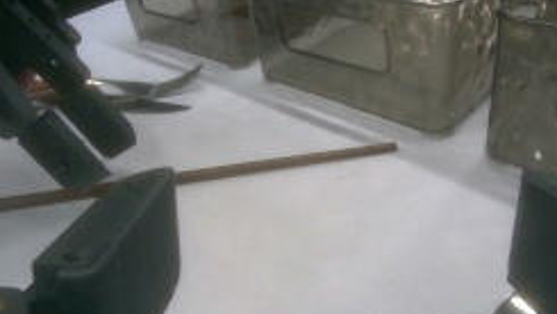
Pixel x=369, y=37 vs pixel x=530, y=124: is the first one nearer the camera? Answer yes or no.
No
Pixel x=287, y=310 vs pixel x=105, y=55: is the first one nearer the camera? Answer yes or no.
Yes
Pixel x=505, y=71 vs pixel x=294, y=10: is the first one nearer the camera? Answer yes or no.
Yes
